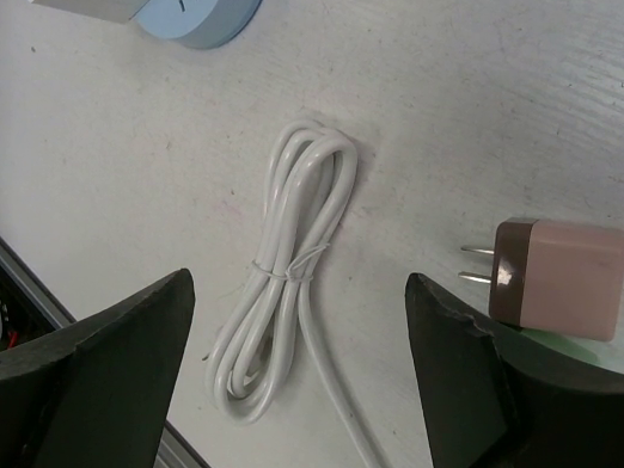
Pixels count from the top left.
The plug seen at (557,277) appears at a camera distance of 17.0 centimetres.
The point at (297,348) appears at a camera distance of 28.5 centimetres.
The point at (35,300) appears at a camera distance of 48.6 centimetres.
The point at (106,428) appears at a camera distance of 9.1 centimetres.
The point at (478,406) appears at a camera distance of 8.4 centimetres.
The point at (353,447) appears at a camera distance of 27.1 centimetres.
